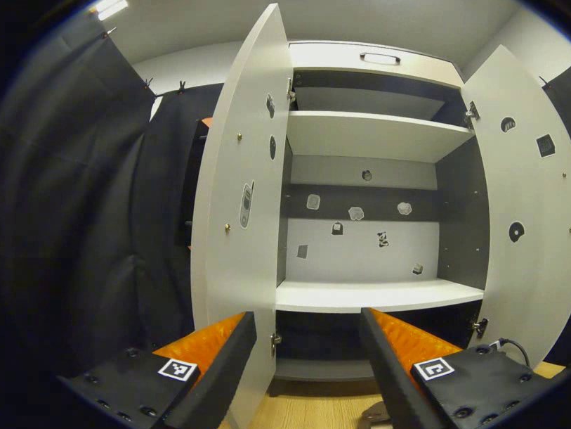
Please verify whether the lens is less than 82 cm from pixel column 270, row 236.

Yes

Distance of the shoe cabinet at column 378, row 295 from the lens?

About 43.1 cm

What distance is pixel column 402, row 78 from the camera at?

About 42.1 cm

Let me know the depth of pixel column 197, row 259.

About 15.2 cm

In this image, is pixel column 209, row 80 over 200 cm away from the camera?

No

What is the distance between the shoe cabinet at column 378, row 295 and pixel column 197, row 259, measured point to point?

About 41.9 cm

